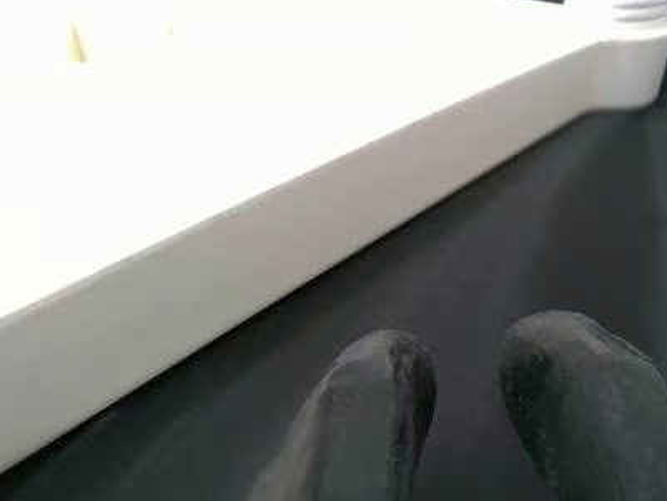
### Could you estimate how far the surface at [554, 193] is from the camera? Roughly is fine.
about 188mm

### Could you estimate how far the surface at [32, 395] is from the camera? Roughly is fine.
about 124mm

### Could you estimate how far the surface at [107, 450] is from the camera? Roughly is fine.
about 128mm

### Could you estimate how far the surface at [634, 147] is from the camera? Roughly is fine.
about 219mm

